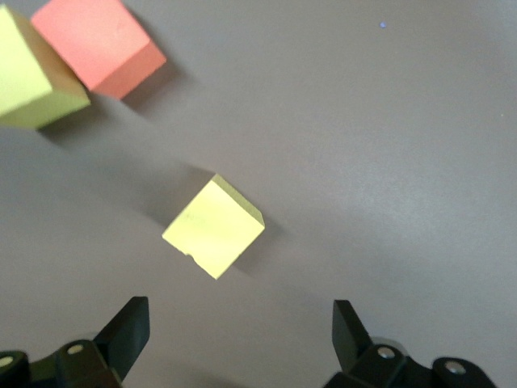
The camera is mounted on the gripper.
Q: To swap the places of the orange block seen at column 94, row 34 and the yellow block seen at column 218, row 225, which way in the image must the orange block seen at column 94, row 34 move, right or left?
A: Right
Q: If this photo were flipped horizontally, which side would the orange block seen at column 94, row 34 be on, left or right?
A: Right
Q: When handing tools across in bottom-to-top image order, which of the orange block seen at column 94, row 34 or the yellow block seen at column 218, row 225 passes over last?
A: The orange block
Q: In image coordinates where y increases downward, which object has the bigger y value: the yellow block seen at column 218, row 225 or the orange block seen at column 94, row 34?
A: The yellow block
